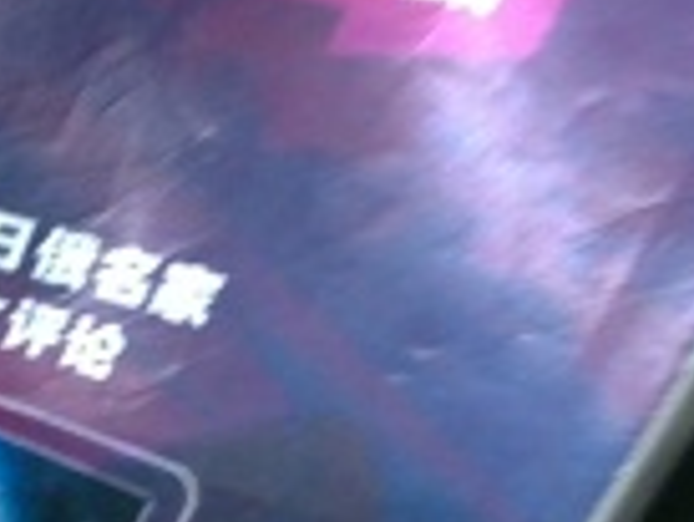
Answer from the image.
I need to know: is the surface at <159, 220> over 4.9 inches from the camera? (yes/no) no
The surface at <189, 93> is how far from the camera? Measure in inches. 3.3
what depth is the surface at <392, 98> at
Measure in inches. 3.4
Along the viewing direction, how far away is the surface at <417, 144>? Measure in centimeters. 8.5
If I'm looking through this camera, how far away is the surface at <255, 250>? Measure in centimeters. 8.5
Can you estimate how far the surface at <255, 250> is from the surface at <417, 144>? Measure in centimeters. 1.4
